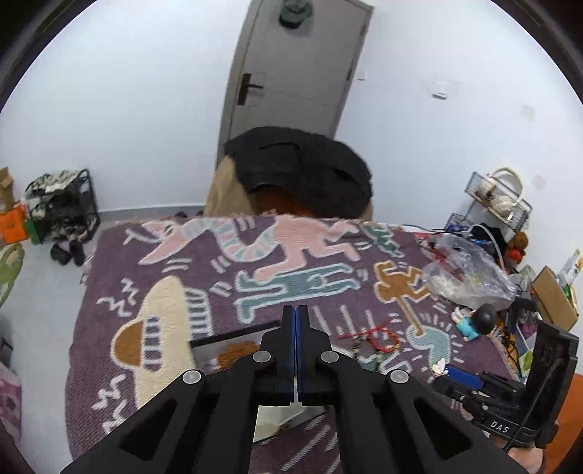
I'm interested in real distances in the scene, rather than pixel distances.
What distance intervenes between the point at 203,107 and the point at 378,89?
45.13 inches

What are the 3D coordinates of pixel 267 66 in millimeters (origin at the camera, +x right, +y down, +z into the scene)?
(-172, -1225, 1085)

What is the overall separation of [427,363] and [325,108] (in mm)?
1716

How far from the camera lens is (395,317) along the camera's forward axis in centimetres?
35.5

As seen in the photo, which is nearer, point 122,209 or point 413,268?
point 413,268

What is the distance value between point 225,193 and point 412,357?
56.4cm

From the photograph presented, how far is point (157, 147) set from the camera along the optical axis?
120.0 centimetres

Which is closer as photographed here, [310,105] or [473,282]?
[473,282]

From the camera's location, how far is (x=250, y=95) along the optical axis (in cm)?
120.2

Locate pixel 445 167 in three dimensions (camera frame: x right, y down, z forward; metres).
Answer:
(0.709, -0.405, 0.817)

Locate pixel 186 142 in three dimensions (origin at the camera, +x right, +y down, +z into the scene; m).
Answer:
(-0.729, -0.758, 1.272)

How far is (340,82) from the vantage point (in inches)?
51.43

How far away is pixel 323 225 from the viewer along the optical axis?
1.593 ft

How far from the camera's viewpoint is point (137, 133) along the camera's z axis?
1.07 metres

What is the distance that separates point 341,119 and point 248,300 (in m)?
1.69

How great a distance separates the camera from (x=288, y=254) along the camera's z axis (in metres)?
0.42

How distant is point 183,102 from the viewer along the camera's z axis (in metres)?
1.07

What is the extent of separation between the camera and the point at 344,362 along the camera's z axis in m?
0.07

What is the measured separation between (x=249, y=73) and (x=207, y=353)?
5.114 feet

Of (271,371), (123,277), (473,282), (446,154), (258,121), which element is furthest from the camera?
(258,121)

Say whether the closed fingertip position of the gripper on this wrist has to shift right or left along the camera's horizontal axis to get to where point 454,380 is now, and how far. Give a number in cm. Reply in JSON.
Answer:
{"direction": "right", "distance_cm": 16.3}

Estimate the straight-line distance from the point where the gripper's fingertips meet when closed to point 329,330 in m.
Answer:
0.20

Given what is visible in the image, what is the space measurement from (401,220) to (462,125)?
0.63 metres

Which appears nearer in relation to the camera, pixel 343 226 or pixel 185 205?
pixel 343 226

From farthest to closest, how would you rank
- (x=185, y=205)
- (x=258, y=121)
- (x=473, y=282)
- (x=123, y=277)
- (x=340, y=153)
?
(x=185, y=205) → (x=258, y=121) → (x=340, y=153) → (x=473, y=282) → (x=123, y=277)

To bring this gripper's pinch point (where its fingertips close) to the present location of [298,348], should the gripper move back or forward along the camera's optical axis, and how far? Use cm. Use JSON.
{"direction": "back", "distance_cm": 4.6}

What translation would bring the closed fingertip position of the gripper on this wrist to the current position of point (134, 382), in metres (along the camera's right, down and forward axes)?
(-0.182, 0.113, 0.046)
